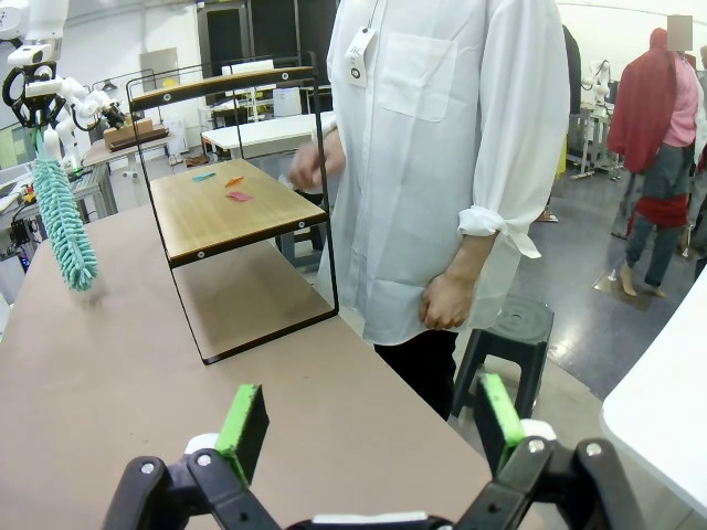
Which is nearest the camera out of the spot at <173, 18> and the spot at <204, 359>?
Answer: spot at <204, 359>
Relative to the camera, is the spot at <491, 477> nearer than the spot at <347, 430>?
Answer: Yes.
Need depth of the spot at <198, 415> from the camera. In centimetres, please.
Answer: 42.3
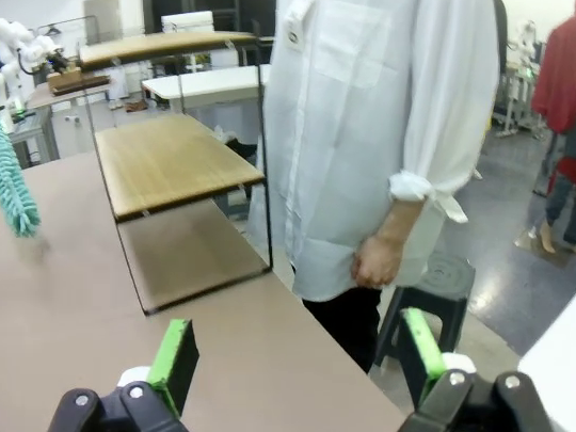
Which is nearest the camera out of the spot at <43, 121> and the spot at <204, 238>?
Answer: spot at <204, 238>
Relative to the camera, is the spot at <210, 75> nearer than the spot at <40, 431>?
Answer: No.
Need depth of the spot at <468, 63> from the camera. In centimetres, please.
Answer: 51.2
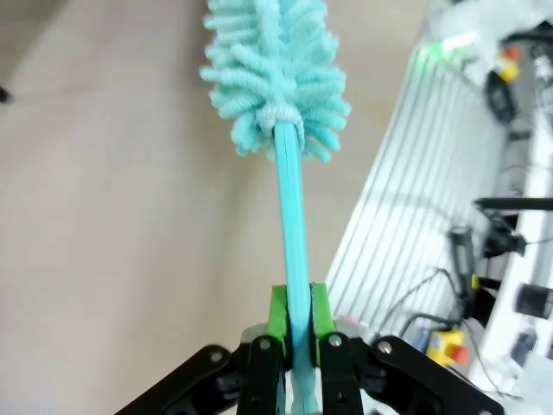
Which is nearest the camera out of the spot at <194, 67> and the spot at <301, 352>?
Answer: spot at <301, 352>
Need depth of the spot at <155, 125> from the camera. In centimetres, please.
Answer: 27.4
